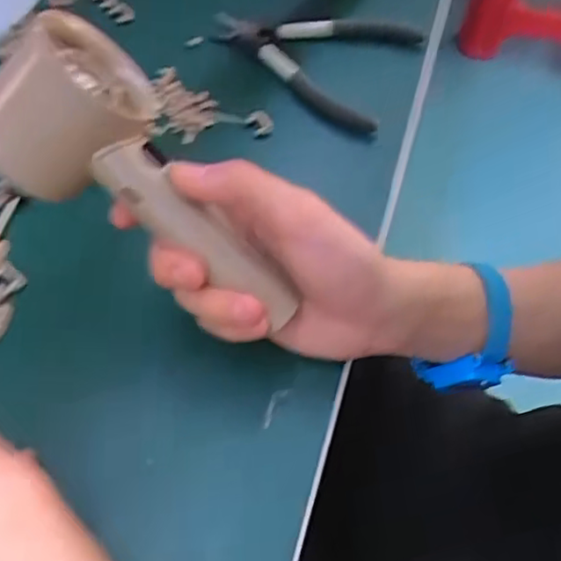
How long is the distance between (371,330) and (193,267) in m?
0.091

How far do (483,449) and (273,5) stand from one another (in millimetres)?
380

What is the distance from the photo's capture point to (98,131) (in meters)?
0.251

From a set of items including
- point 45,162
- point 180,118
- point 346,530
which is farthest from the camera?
point 346,530

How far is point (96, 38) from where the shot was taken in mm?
271

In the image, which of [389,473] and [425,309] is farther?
[389,473]

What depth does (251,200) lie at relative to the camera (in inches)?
10.56

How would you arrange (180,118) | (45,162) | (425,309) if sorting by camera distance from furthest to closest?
1. (180,118)
2. (425,309)
3. (45,162)

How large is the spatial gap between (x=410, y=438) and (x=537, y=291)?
17.3 cm

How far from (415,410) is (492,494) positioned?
0.085 metres

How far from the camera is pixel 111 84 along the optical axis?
0.887 ft

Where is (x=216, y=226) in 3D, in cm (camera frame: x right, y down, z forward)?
(-2.8, -2.3, 27.5)

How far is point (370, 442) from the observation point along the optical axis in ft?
1.582

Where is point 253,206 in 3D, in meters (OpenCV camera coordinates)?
(-0.011, -0.031, 0.269)

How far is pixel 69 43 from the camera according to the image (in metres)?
0.259

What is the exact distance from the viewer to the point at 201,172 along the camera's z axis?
26.8 cm

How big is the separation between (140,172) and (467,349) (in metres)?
0.191

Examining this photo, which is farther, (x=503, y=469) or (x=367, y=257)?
(x=503, y=469)

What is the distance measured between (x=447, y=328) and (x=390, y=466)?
0.661ft

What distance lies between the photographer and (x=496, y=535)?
0.481 meters

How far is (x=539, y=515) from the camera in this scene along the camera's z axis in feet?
1.586

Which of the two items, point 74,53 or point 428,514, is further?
point 428,514

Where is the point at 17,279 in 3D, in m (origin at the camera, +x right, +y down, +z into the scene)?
(-0.139, -0.001, 0.333)
